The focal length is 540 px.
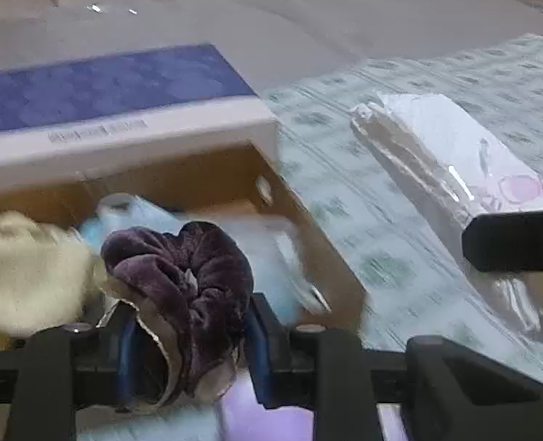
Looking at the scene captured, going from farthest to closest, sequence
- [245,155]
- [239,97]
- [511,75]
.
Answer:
1. [511,75]
2. [239,97]
3. [245,155]

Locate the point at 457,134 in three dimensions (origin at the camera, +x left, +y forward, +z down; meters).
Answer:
(-0.070, 0.191, -0.030)

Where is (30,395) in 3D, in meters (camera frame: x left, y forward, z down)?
(0.036, 0.075, 0.028)

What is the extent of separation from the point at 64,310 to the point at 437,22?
96.5cm

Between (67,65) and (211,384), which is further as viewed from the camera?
(67,65)

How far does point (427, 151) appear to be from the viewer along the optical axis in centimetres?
18.7

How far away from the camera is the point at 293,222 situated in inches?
16.47

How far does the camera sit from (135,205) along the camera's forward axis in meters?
0.456

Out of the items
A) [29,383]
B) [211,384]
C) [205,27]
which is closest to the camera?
[29,383]

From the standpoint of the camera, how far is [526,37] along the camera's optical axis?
100.7cm

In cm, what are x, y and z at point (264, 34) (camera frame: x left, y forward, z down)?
(0.7, 93.7, -33.4)

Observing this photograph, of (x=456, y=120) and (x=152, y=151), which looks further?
(x=152, y=151)

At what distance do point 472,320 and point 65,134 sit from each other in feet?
1.344

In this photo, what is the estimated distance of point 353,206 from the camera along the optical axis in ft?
1.665

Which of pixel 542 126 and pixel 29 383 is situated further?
pixel 542 126

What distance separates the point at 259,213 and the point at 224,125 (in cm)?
9.4

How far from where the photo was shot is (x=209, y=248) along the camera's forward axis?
14.7 cm

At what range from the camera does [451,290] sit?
1.391ft

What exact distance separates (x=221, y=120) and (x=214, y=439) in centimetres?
31.7

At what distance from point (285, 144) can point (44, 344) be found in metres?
0.519

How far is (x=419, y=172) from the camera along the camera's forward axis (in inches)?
7.43

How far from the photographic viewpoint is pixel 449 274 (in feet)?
1.435
